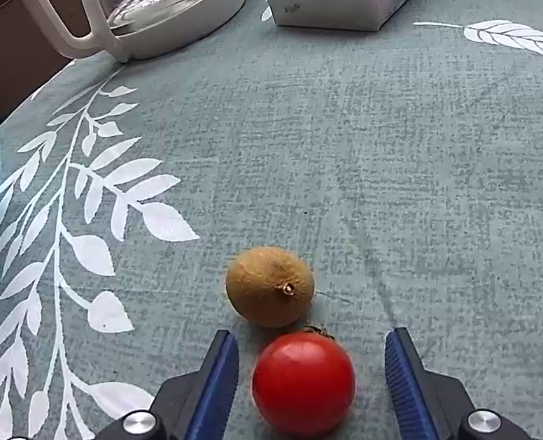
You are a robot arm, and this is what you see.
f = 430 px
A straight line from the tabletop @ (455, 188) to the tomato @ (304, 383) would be 0.099 meters long.
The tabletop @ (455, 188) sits 0.158 meters from the camera.
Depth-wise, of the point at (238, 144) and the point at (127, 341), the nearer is the point at (127, 341).
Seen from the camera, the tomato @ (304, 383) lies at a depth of 0.107 meters.
